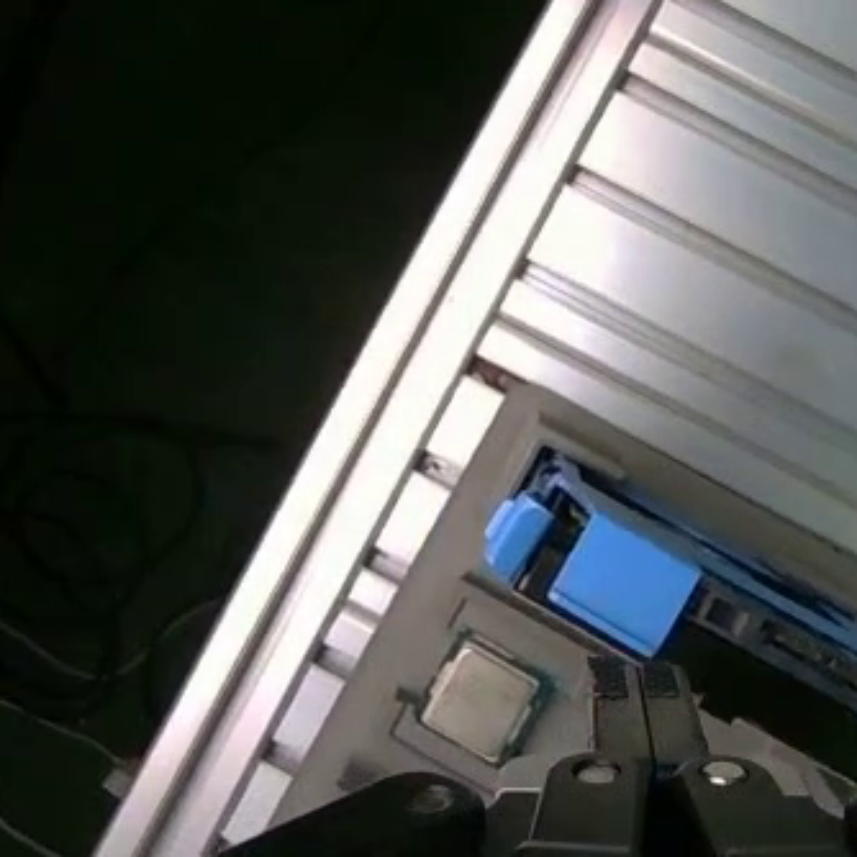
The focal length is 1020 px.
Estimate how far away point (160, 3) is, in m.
1.211
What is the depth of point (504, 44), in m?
1.209
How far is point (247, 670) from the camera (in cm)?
37.4
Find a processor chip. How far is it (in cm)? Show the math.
Position in the image: (483, 696)
Edge pixels: (437, 674), (526, 725)
Size in pixels = sqrt((526 - 437)^2 + (725 - 674)^2) = 103 px
True size ≈ 3.6 cm
Distance from the camera = focal length * true size / size in pixels = 1020 * 3.6 / 103 = 35.7 cm
